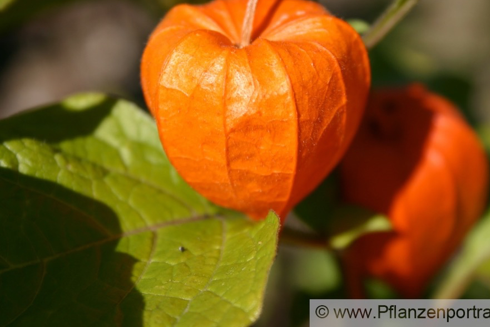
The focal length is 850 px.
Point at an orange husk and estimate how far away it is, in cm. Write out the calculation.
Pixel: (255, 98)
Endpoints: (143, 85), (361, 110)
Apparent span = sqrt((361 - 143)**2 + (110 - 85)**2) = 219 px
Physical span ~ 4.6 cm
Depth = focal length * physical span / apparent span = 850 * 4.6 / 219 = 17.9 cm
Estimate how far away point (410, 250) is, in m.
0.24
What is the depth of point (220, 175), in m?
0.18
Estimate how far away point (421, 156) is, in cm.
23.7
